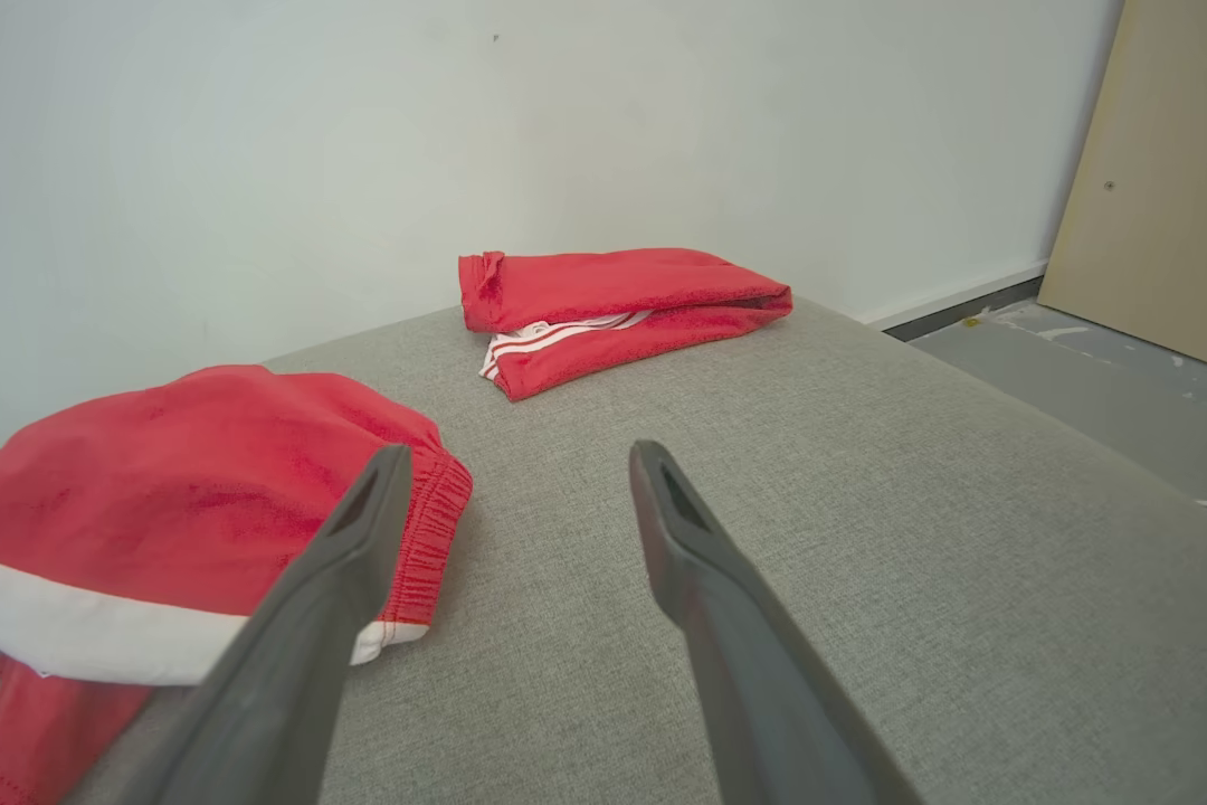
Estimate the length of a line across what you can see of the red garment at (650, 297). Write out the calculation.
Physical size ~ 19.5 cm
Endpoints: (476, 331), (762, 276)
Size in pixels = sqrt((762 - 476)**2 + (331 - 276)**2) = 291 px
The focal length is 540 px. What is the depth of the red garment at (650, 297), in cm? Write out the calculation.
Distance = focal length * physical size / size in pixels = 540 * 19.5 / 291 = 36.2 cm
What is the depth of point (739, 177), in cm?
66.3
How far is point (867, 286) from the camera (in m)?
0.806
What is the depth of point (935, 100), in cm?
68.6
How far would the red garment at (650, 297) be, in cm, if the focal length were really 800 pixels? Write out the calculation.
Distance = focal length * physical size / size in pixels = 800 * 19.5 / 291 = 53.6 cm
